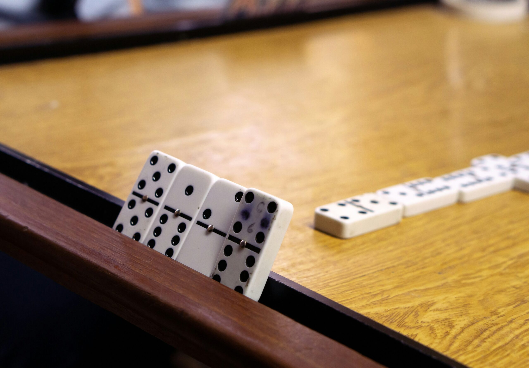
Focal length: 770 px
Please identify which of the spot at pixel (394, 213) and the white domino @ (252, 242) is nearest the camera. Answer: the white domino @ (252, 242)
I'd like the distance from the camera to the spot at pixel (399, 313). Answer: Looks like 36.0 cm.
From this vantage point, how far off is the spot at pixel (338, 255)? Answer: Roughly 41.1 cm.
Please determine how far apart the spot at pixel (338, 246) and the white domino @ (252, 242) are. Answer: Somewhere around 8.7 cm.
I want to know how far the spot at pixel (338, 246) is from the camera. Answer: The depth is 42.0 cm.
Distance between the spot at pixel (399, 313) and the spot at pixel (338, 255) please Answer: Estimated: 6.0 cm.
